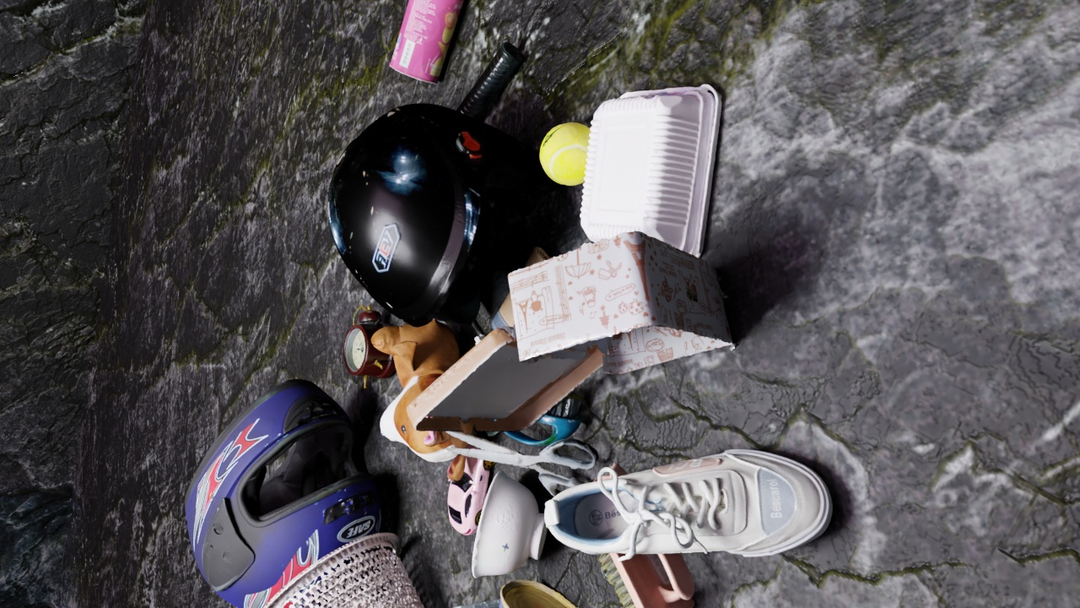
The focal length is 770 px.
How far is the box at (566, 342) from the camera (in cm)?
69.7
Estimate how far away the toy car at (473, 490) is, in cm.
96.1
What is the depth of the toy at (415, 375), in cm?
94.4
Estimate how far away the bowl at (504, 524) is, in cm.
85.6
